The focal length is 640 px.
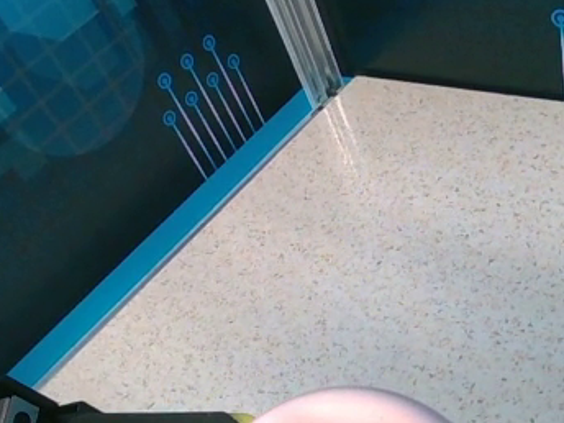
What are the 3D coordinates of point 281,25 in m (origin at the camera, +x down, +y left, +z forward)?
(-0.230, 0.002, 0.818)

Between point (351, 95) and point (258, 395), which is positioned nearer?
point (258, 395)

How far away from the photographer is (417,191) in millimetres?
639

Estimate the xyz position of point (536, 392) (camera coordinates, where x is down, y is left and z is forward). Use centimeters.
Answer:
(12.4, -17.4, 44.5)

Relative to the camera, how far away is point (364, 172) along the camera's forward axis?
68.9 centimetres

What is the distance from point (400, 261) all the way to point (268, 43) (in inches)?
14.77

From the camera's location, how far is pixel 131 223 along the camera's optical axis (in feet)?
2.463

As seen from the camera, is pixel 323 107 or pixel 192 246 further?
pixel 323 107

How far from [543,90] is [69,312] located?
55.9 cm

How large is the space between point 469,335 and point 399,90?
36.5cm

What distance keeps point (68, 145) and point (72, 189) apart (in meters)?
0.049

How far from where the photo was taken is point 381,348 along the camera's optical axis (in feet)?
1.699

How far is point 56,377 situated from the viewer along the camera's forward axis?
630 millimetres

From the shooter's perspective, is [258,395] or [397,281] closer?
[258,395]

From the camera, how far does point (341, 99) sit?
0.812 meters

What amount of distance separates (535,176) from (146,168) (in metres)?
0.413

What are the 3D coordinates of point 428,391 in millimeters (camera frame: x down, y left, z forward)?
(133, -108, 475)

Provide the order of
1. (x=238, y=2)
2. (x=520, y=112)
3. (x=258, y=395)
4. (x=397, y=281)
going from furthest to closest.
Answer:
(x=238, y=2), (x=520, y=112), (x=397, y=281), (x=258, y=395)

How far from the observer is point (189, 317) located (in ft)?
2.049

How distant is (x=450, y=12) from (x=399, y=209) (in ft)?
0.713

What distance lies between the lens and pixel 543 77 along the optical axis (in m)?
0.662

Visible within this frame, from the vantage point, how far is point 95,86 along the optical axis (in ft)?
2.226

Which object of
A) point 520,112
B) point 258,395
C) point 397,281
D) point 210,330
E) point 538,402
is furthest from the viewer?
point 520,112
